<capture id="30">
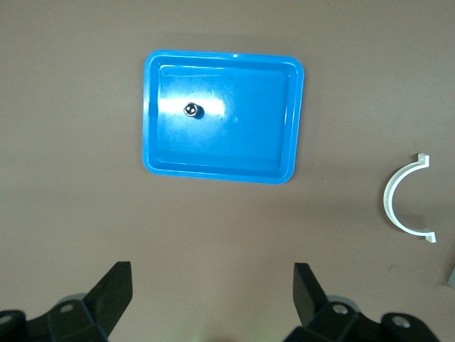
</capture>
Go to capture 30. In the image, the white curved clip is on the right.
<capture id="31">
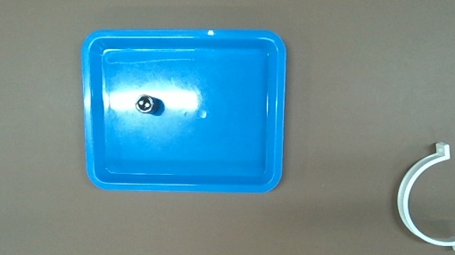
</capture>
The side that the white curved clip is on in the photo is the right.
